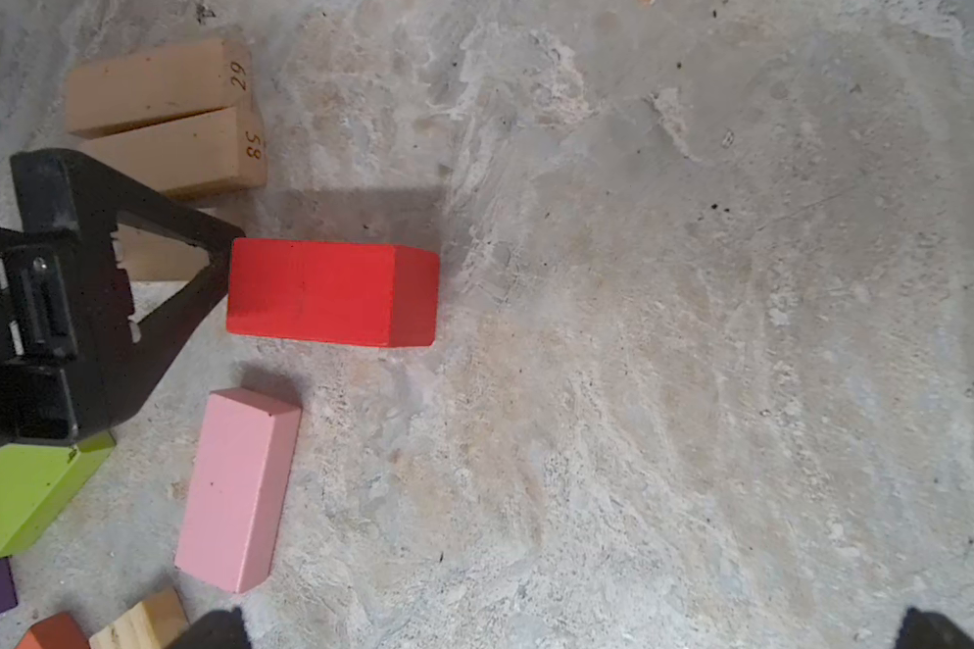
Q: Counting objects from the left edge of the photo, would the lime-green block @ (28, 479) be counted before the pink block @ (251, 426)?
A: yes
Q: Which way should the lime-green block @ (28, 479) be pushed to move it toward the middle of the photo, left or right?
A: right
